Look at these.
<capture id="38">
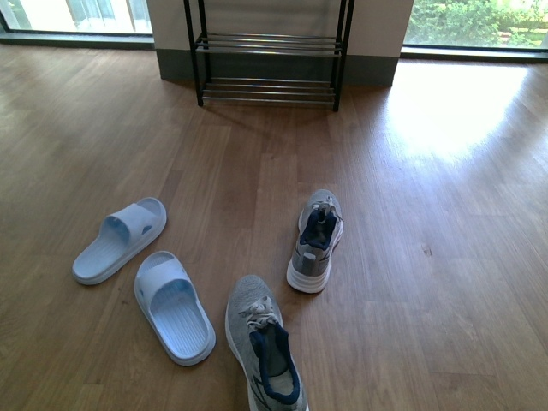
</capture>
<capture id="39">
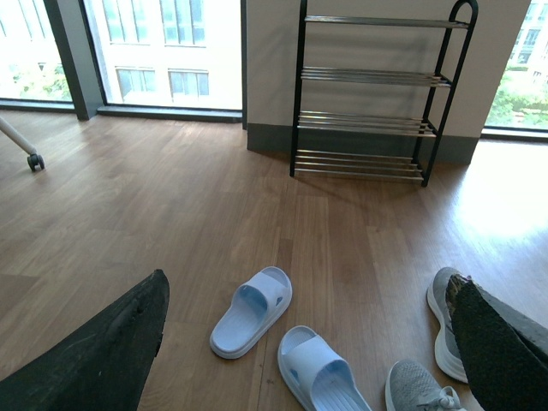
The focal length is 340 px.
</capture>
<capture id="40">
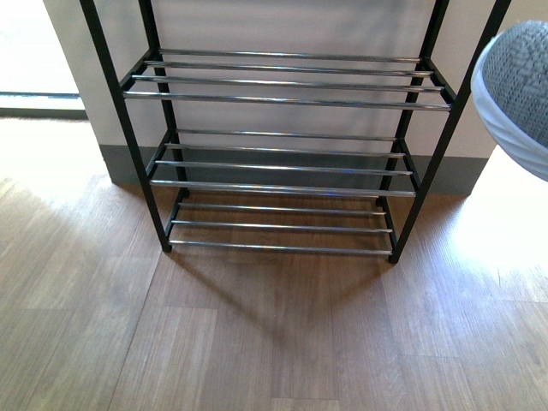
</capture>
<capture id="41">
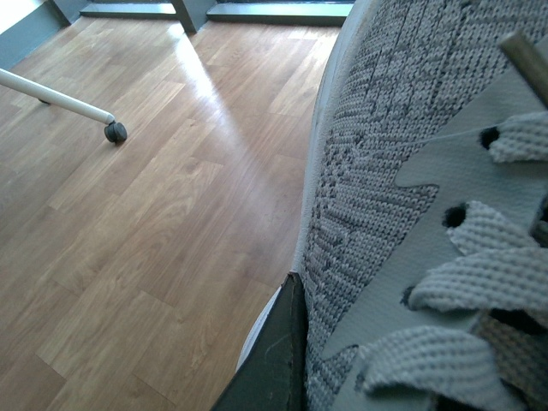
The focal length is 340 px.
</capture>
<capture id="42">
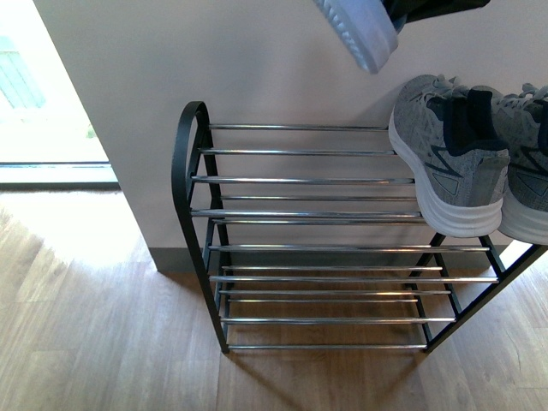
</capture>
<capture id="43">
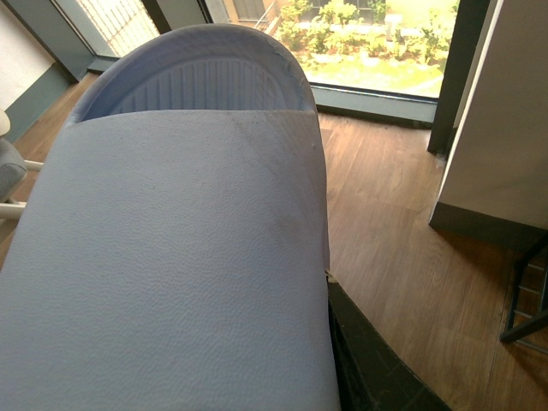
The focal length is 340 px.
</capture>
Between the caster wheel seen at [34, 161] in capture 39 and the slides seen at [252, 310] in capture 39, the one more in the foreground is the slides.
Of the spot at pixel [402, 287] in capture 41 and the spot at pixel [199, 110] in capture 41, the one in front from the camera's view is the spot at pixel [402, 287] in capture 41.
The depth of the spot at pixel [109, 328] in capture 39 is 7.3 cm.
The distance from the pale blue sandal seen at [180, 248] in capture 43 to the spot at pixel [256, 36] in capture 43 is 6.5 cm.
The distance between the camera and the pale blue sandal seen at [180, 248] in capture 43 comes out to 6.3 cm.
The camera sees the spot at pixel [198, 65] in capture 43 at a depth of 10.0 cm.
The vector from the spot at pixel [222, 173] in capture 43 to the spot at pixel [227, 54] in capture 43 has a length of 4.8 cm.
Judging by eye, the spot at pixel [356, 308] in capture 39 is 71.7 cm from the camera.
